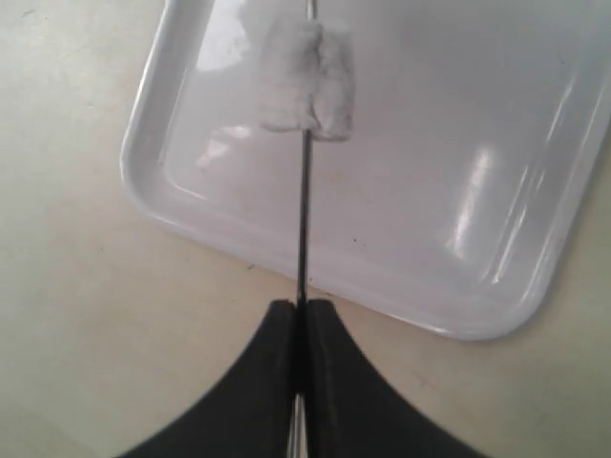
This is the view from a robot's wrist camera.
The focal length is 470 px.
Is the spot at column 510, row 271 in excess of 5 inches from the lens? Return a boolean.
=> true
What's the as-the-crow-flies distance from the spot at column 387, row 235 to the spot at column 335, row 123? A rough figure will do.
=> 5 inches
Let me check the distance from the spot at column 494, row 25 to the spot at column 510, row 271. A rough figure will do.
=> 4 inches
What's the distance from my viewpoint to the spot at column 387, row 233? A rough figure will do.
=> 8 inches
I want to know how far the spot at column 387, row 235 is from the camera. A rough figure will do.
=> 8 inches
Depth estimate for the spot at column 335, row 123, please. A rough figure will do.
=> 4 inches
